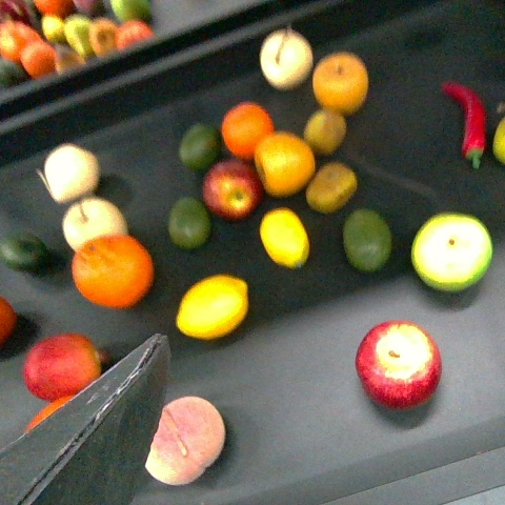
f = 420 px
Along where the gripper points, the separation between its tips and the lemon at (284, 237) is 40.8 centimeters.
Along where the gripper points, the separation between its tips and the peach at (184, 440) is 19.3 centimeters.
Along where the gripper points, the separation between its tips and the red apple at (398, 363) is 22.6 centimeters.
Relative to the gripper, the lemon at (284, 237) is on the left.
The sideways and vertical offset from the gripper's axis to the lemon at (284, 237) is 3.4 centimeters left and 18.0 centimeters down.
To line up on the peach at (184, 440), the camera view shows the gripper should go down.
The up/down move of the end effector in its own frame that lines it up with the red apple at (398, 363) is 22.4 centimeters down.
